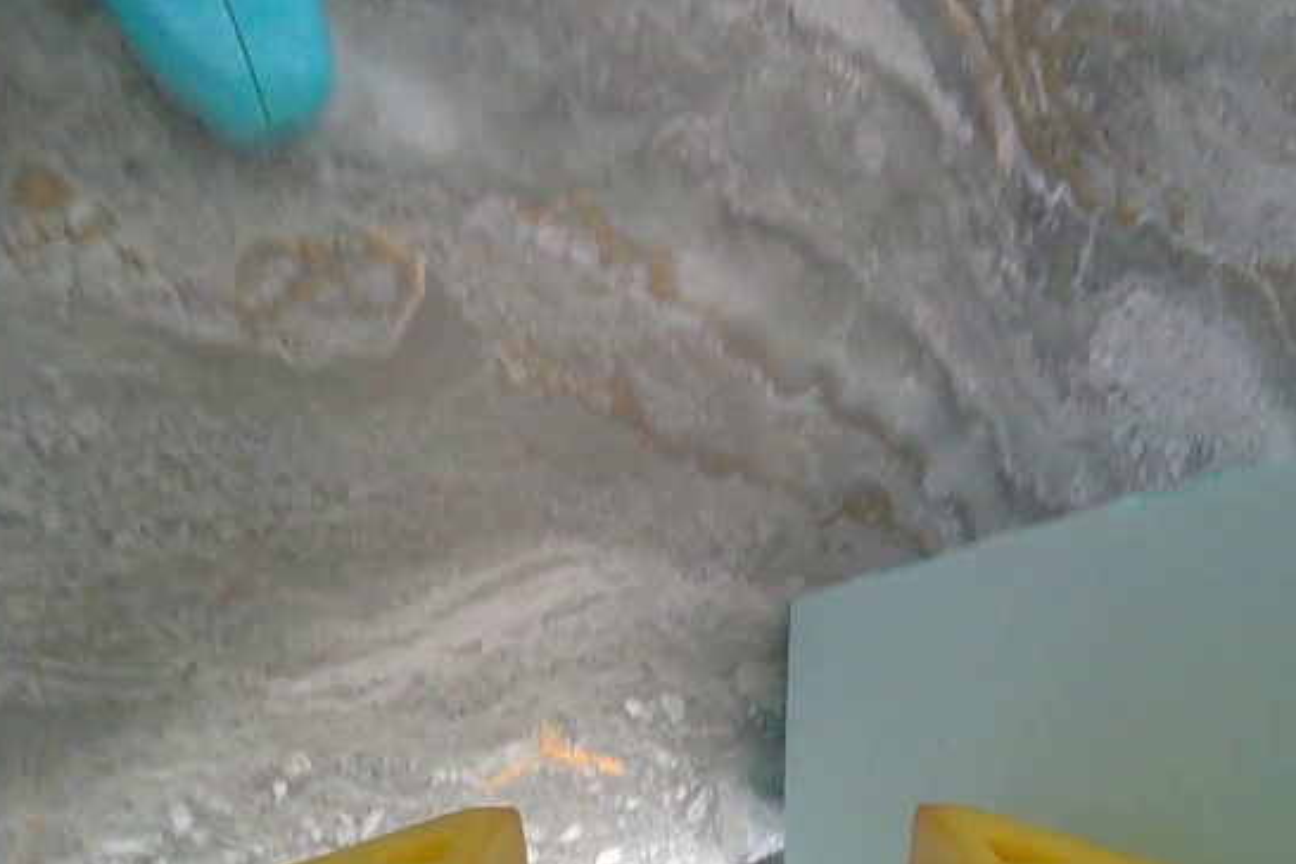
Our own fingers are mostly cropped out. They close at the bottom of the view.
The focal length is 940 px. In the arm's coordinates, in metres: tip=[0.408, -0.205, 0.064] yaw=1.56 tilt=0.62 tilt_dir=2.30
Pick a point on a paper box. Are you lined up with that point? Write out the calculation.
Paper box: pixel (1119, 680)
Where the gripper would land if lowered vertically: (567, 745)
Gap right in the image ≈ 0.031 m
Gap up in the image ≈ 0.019 m
Image right, in the arm's axes = (cos(yaw), sin(yaw)) = (cos(1.56), sin(1.56)) = (0.011, 1.000)
Image up, in the arm's axes = (-sin(yaw), cos(yaw)) = (-1.000, 0.011)
Move = gap right × image right + gap up × image up = 0.031 × (0.011, 1.000) + 0.019 × (-1.000, 0.011) = (-0.019, 0.031) m
Target = tip + move = (0.408, -0.205) + (-0.019, 0.031) = (0.389, -0.174) m
Distance to move = √((-0.019)² + 0.031²) = 0.036 m
Lined up (within 0.02 m)? 0.036 ≥ 0.02, so no
